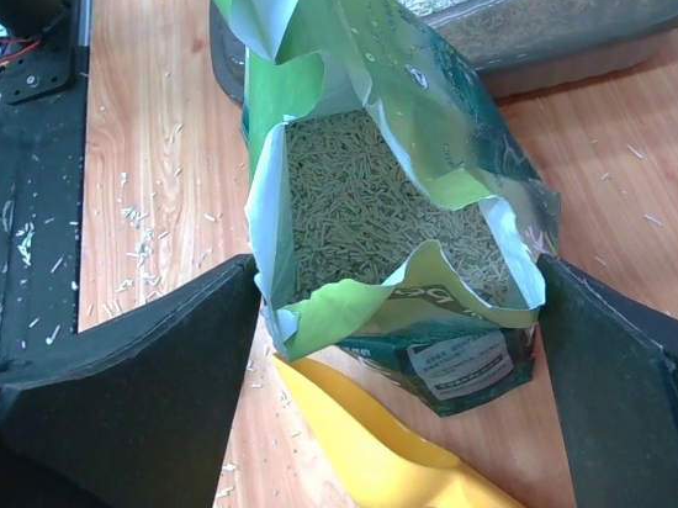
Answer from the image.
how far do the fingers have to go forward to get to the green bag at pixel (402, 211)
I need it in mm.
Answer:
17 mm
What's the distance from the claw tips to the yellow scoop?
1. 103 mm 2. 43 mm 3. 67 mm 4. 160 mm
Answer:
4. 160 mm
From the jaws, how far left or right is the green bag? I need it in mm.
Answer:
right 8 mm
